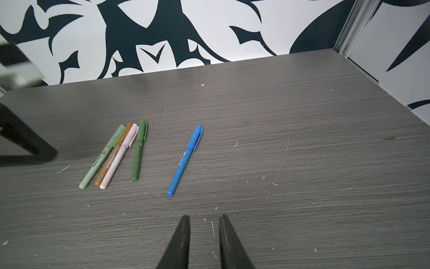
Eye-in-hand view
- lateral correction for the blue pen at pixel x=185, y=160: left
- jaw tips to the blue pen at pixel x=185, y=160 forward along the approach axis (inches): 6.2
